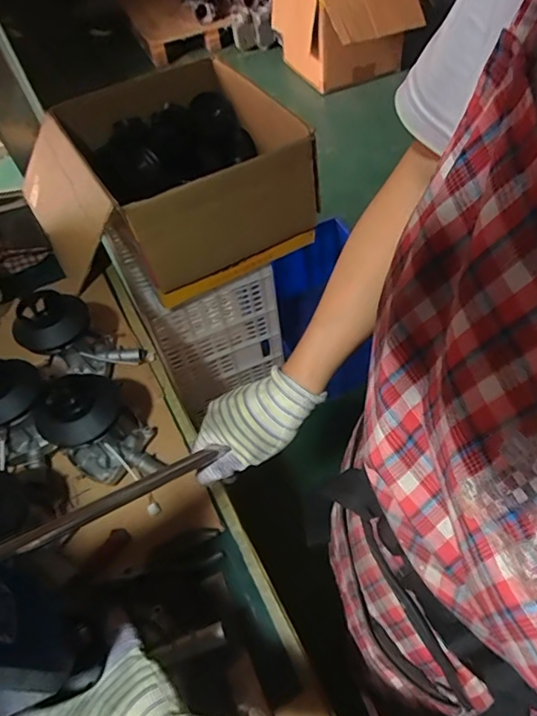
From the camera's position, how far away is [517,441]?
15.7 cm

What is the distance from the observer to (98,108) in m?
1.16

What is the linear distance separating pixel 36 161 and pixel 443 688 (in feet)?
4.06

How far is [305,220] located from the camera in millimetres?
1068

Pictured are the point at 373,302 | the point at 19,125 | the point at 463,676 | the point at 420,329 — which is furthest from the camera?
the point at 19,125

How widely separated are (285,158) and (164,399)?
1.723 ft

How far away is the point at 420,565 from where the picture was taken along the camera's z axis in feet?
0.78

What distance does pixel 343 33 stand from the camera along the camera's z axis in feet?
8.15

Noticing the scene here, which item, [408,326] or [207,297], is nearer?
[408,326]

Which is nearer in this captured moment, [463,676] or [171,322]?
[463,676]

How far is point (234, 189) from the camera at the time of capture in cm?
93.9

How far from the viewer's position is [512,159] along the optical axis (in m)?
0.17

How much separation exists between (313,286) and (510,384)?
5.609ft

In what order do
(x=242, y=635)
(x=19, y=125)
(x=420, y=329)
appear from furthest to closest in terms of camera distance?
(x=19, y=125) → (x=242, y=635) → (x=420, y=329)

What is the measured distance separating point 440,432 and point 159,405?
2.048 feet

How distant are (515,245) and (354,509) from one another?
0.752ft

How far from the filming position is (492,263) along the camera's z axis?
0.17 metres

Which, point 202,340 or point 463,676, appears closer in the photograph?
point 463,676

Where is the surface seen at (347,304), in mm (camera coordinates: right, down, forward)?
(73, -46, 426)

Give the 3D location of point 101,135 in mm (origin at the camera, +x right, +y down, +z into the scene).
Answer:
(-370, -495, 1154)

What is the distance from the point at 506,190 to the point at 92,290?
0.90 metres

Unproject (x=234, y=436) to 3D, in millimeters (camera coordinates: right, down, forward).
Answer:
(-30, 73, 427)

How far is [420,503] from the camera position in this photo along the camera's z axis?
226 mm
